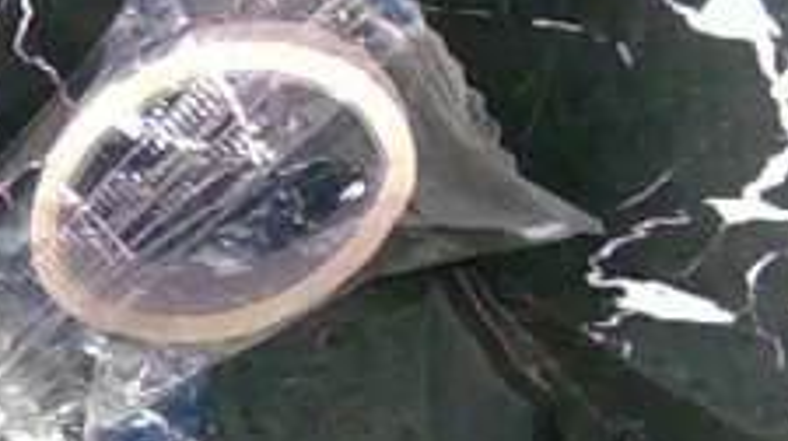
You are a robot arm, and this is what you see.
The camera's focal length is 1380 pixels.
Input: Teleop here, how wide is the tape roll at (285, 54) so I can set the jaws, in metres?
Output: 0.028 metres
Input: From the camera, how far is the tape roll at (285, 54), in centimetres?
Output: 11.9 centimetres
